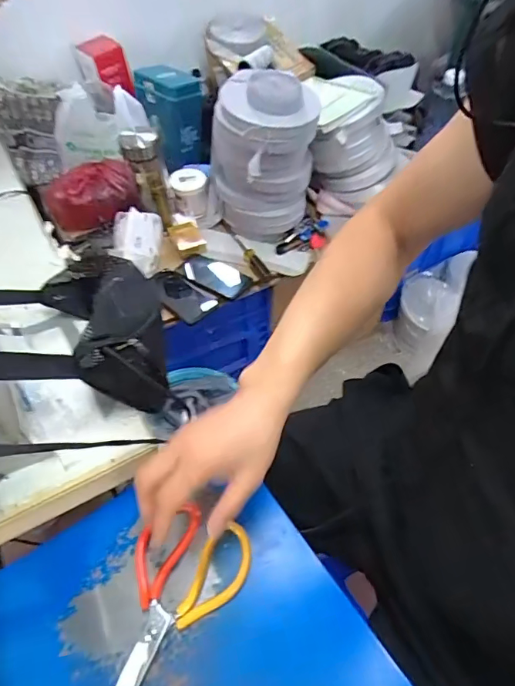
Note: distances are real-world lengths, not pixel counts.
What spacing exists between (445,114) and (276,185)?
0.534 m

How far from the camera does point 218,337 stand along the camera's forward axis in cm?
106.4

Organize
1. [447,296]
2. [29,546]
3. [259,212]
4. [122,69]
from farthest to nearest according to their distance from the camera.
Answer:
[447,296] > [122,69] > [259,212] > [29,546]

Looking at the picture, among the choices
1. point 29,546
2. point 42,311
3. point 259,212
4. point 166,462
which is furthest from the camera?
point 259,212

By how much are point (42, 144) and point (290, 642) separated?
1102 millimetres

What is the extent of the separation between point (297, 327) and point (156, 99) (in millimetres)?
810

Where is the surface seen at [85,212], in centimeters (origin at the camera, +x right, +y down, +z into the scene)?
(-36.7, -27.7, 103.3)

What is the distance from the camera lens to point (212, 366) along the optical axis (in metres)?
1.134

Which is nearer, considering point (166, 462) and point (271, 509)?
point (166, 462)

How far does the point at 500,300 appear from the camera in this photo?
0.282 meters

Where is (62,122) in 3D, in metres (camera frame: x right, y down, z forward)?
(-0.378, -0.424, 0.953)

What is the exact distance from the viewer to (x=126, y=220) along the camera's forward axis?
943 millimetres

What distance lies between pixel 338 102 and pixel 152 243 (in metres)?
0.476

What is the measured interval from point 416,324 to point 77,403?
3.474 feet

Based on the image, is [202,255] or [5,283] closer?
[5,283]

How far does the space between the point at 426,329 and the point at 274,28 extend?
868mm

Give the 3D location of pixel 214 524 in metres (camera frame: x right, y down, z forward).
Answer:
(-0.039, 0.166, 0.403)

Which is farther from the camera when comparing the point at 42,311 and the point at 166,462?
the point at 42,311

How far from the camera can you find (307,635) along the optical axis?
423 mm

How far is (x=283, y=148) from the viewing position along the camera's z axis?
860mm

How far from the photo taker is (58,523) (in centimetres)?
46.9

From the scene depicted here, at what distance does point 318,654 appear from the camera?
413mm

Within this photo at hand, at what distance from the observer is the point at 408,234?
0.435 metres
